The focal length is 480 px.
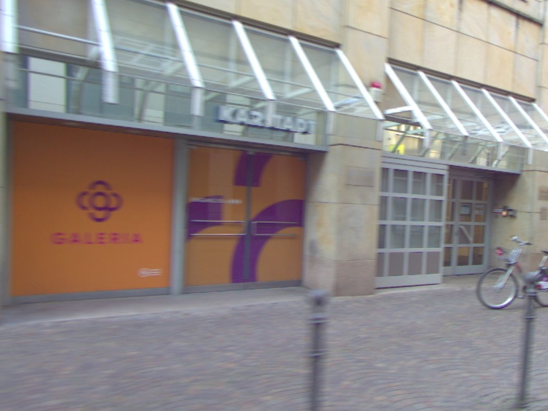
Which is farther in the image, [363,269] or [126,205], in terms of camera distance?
[363,269]

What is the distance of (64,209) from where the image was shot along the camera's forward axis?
692 centimetres

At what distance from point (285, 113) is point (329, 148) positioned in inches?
34.8

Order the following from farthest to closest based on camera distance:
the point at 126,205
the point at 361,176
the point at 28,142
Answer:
the point at 361,176
the point at 126,205
the point at 28,142

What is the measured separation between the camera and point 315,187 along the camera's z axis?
8118 mm

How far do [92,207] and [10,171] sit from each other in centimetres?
103

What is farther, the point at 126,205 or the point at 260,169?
the point at 260,169

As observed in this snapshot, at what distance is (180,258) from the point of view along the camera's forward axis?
24.8ft

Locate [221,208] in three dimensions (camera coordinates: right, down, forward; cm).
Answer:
(-82, 6, 796)

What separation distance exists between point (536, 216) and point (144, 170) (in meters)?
8.26

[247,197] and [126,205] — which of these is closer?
[126,205]

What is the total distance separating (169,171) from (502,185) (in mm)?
7527

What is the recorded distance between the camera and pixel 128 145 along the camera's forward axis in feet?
23.7

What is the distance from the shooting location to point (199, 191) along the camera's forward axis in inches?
304

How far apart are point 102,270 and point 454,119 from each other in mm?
5790

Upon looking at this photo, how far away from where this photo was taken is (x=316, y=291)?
7768 mm

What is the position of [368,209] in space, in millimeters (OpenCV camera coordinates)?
(1600, 67, 7950)

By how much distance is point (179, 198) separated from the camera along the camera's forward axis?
7577 mm

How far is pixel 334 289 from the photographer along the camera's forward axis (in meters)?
7.64

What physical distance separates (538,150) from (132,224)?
8449 millimetres

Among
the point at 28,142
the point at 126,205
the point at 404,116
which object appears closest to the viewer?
the point at 28,142

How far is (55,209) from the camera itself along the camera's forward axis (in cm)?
688

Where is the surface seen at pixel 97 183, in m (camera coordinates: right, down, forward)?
(-2.40, -0.29, 7.08)
